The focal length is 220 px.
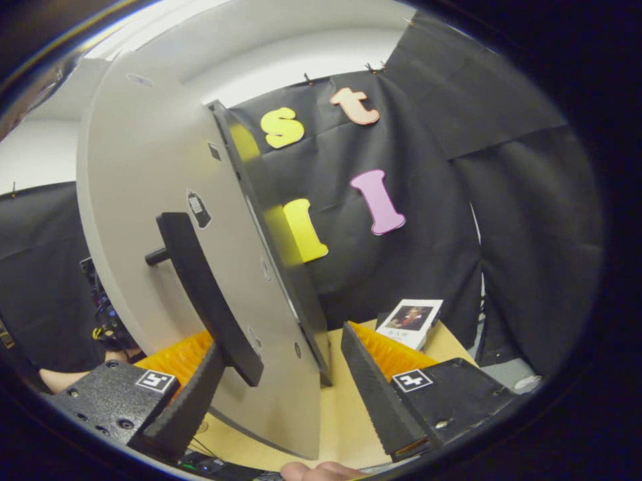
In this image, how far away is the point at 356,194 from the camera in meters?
0.639

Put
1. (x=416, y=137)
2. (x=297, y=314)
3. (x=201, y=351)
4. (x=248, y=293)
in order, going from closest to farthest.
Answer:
(x=201, y=351) → (x=248, y=293) → (x=297, y=314) → (x=416, y=137)

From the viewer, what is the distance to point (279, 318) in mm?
293

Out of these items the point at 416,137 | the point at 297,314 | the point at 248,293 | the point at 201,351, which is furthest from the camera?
the point at 416,137

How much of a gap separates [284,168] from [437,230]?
54.7 centimetres

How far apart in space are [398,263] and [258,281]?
498 mm

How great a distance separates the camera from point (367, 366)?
0.290ft

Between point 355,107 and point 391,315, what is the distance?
729 mm

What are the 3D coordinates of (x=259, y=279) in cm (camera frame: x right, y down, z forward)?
(-8.2, 6.0, 27.3)

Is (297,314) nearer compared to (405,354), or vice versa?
(405,354)

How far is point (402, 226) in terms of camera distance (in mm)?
626

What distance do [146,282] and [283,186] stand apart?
0.619 meters

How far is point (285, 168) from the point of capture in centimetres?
66.1

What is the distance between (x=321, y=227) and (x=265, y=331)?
46.8 centimetres

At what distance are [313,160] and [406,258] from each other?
0.460 metres

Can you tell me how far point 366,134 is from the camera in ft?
1.976

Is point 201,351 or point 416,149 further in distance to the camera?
point 416,149

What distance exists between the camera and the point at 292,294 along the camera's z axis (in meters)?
0.354

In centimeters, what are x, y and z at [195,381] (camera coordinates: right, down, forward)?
(-5.1, 7.1, 6.1)

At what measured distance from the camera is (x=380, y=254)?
641 mm

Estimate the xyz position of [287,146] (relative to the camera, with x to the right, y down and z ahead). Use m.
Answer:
(-0.102, -0.363, 0.655)

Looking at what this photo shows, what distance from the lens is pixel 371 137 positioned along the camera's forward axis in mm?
600
